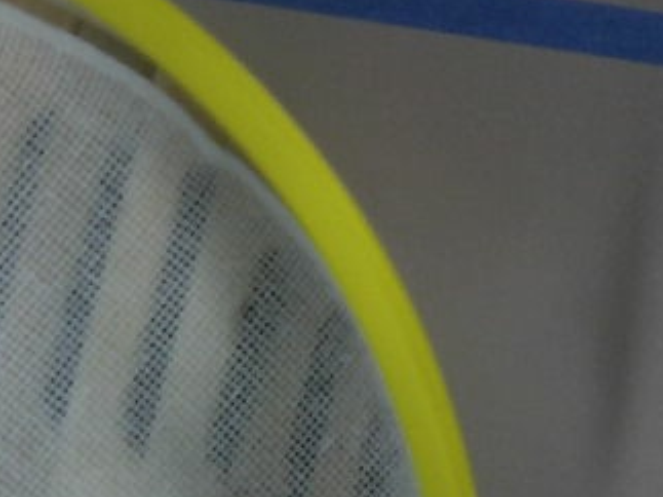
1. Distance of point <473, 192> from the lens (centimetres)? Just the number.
18.4
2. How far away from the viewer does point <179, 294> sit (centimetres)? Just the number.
17.6
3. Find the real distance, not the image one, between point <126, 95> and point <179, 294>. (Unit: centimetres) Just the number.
3.7
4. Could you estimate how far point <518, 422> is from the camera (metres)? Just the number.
0.185
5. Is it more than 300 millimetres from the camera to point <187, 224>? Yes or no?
No
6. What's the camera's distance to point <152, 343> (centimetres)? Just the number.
17.7
